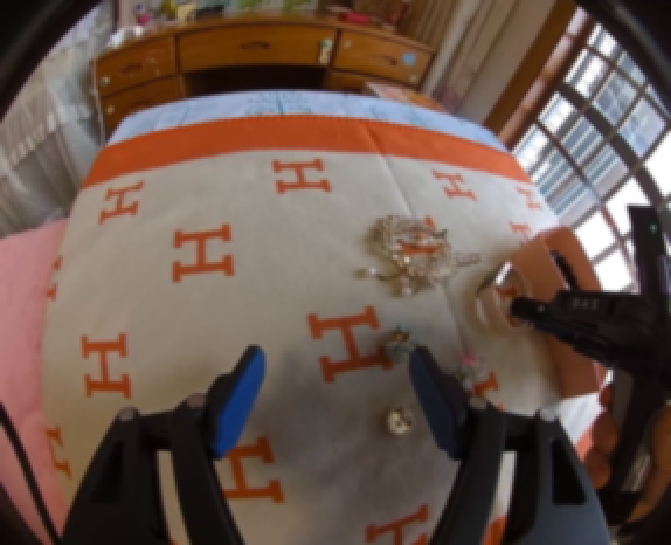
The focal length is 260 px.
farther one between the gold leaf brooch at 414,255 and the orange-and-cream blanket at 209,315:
the gold leaf brooch
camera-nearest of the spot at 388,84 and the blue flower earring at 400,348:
the blue flower earring at 400,348
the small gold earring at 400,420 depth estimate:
144 millimeters
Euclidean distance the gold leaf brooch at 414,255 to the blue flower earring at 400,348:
79 millimeters
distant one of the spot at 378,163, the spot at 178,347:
the spot at 378,163
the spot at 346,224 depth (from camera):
199 millimeters
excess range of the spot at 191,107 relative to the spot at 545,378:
66 millimeters
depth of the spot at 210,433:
64 millimeters
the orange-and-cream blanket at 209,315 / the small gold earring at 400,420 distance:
138 millimeters
